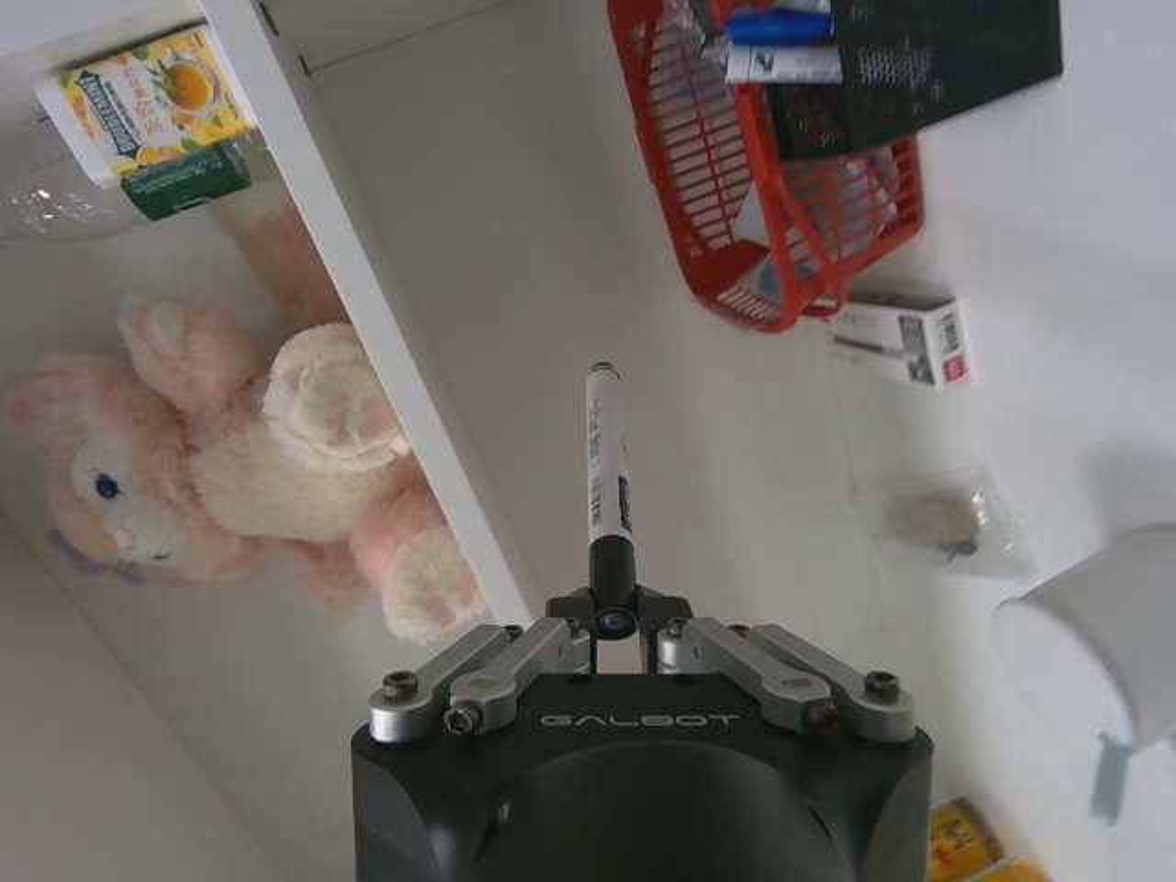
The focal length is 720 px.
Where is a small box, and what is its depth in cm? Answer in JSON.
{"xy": [901, 335], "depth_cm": 49.7}
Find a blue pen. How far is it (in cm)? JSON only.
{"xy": [781, 26], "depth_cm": 33.4}
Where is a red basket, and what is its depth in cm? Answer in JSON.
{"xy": [838, 212], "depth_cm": 42.7}
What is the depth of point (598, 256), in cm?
57.8
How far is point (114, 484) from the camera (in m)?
0.440
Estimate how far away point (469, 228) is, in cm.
54.8
